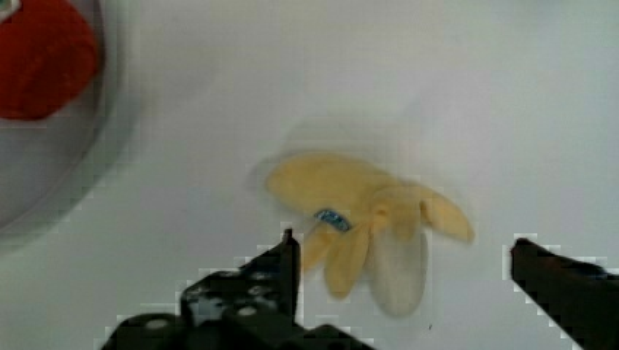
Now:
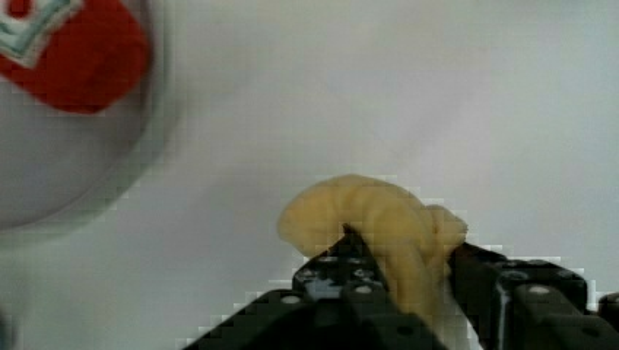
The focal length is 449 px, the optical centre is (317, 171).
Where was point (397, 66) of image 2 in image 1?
[430, 61]
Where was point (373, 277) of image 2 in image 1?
on the gripper
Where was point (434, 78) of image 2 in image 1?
[469, 71]
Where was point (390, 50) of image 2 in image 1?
[422, 44]
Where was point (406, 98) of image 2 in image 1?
[441, 94]
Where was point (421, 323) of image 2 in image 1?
on the gripper
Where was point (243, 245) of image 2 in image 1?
hidden
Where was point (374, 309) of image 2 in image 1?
on the gripper
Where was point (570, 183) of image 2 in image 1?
out of view
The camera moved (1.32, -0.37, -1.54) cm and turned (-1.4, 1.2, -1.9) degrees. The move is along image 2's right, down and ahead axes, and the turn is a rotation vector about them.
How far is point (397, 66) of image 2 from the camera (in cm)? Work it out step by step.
Same point in image 1: (430, 61)
Lens distortion: small
Corrected for the turn = (430, 61) rotated by (1.4, -1.2, 1.9) degrees = (424, 54)
Parallax in x = 424 − 397 = 27 px
Pixels from centre = 424 − 317 = 107 px
Depth = (focal length × move right − pixels from centre × move ahead) ÷ parallax = (449 × 1.32 − 107 × (-1.54)) ÷ 27 = (592.68 − (-164.78)) ÷ 27 = 757.46 ÷ 27 = 28.1 cm
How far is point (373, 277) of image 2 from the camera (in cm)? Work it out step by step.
Same point in image 1: it moves with the camera, so can't triangulate
Depth by eye ≈ 12.2 cm
